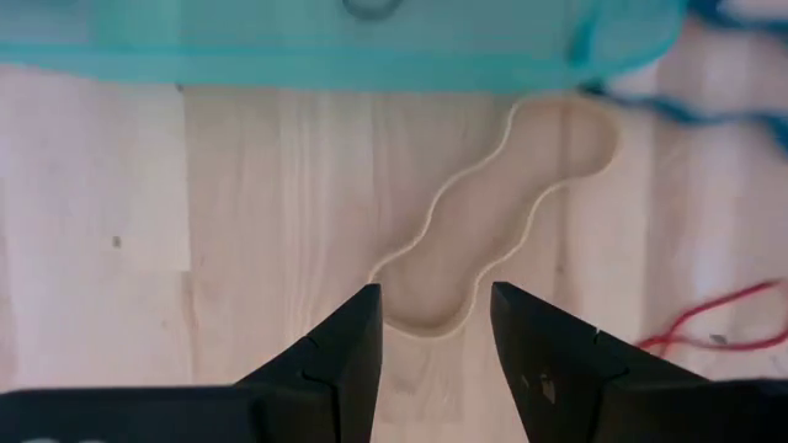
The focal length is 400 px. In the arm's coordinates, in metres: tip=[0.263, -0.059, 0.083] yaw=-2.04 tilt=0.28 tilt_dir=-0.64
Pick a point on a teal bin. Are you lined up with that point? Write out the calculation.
Teal bin: at (357, 44)
Spot straight below the gripper: (409, 251)
Offset right in the picture: about -0.026 m
Offset up in the picture: about 0.101 m
Picture right, in the arm's axes = (cos(yaw), sin(yaw)) = (cos(-2.04), sin(-2.04)) = (-0.452, -0.892)
Picture up, in the arm's axes = (-sin(yaw), cos(yaw)) = (0.892, -0.452)
Move = offset right * picture right + offset up * picture up = -0.026 * (-0.452, -0.892) + 0.101 * (0.892, -0.452) = (0.102, -0.022) m
Target = tip + move = (0.263, -0.059) + (0.102, -0.022) = (0.365, -0.081) m
Length of the move = sqrt(0.102^2 + (-0.022)^2) = 0.104 m
Lined up (within 0.02 m)? 0.104 >= 0.02, so no
